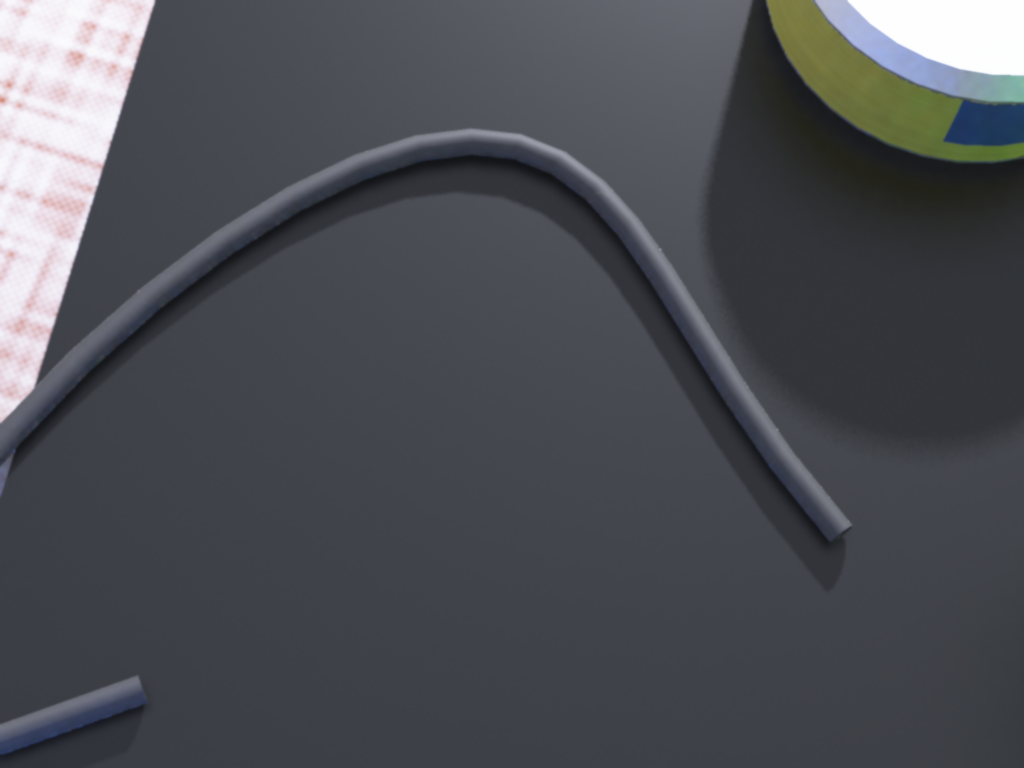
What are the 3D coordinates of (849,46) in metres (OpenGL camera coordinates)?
(0.068, 0.068, -0.467)

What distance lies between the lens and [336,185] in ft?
1.57

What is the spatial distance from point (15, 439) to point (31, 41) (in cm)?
9.3

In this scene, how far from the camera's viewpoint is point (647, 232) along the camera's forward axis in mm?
478

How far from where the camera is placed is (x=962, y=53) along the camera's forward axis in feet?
1.51

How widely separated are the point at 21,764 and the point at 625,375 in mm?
141

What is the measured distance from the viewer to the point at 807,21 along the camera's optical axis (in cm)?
47.7

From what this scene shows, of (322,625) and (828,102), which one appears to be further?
(828,102)

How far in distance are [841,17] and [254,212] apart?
12.5 cm

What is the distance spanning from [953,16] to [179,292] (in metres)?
0.17

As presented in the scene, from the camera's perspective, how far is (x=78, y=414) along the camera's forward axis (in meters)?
0.46

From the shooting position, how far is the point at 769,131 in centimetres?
49.3

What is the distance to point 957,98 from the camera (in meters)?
0.46

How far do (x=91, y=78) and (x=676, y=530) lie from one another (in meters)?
0.16

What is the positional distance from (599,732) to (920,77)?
14.5 centimetres

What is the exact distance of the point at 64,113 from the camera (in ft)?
1.60

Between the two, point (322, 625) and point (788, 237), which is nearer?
point (322, 625)

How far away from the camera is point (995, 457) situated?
1.537 ft

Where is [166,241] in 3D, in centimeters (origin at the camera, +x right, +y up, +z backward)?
(-7.1, 2.9, -47.6)

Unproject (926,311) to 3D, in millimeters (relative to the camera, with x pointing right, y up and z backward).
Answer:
(86, 15, -479)
